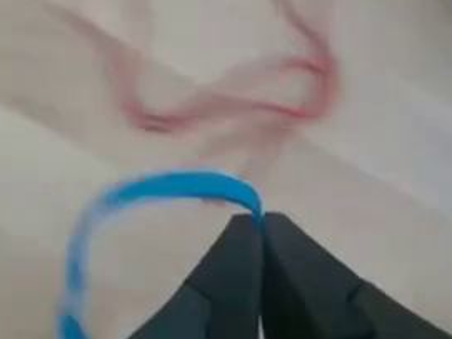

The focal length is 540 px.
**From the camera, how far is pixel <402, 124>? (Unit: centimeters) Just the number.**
25.1

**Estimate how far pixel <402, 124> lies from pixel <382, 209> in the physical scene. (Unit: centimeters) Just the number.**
4.0

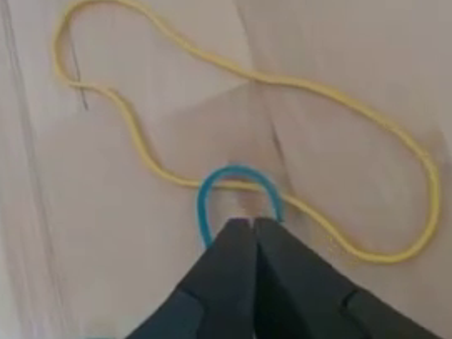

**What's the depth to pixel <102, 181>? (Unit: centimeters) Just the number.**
19.9

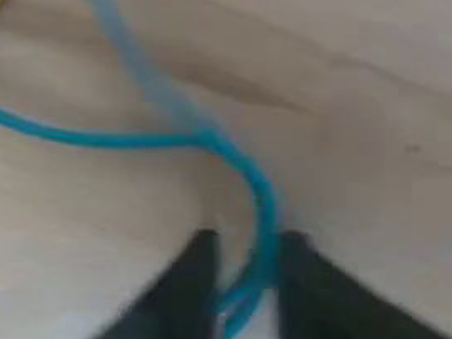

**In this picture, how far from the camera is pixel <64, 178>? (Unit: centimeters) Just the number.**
8.3

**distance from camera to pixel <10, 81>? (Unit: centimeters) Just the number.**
7.8

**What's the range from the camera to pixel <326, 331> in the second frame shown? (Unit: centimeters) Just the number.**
6.6

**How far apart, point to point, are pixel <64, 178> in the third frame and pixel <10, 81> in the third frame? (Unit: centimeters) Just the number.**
1.7

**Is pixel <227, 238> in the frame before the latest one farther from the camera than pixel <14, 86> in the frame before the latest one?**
No.

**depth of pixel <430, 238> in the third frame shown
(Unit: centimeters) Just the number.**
9.7

